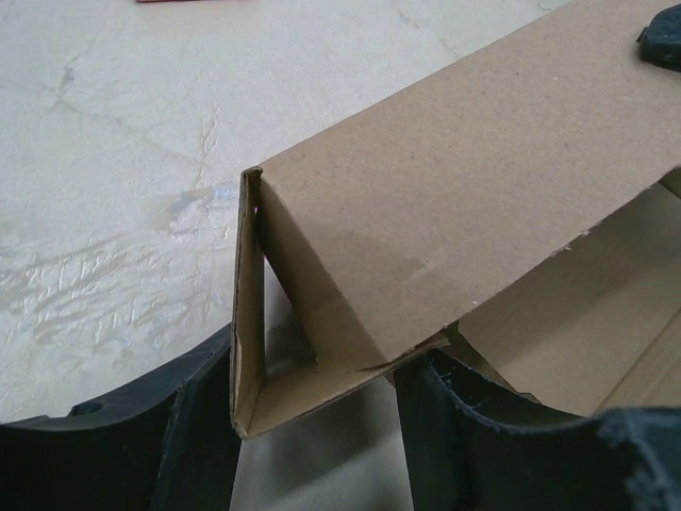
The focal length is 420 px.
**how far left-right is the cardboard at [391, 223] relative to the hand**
Probably 1.7 centimeters right.

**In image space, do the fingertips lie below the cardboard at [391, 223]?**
Yes.

